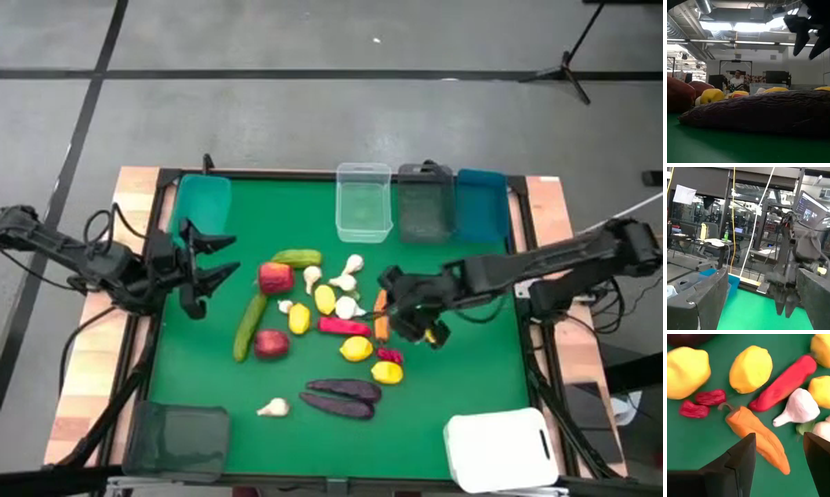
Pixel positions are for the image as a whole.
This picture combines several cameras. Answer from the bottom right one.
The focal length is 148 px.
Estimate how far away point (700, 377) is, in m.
0.171
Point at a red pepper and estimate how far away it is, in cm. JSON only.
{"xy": [783, 383], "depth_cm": 22.4}
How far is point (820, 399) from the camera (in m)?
0.241
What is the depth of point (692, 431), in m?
0.209
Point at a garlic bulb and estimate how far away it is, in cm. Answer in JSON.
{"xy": [798, 407], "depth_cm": 22.8}
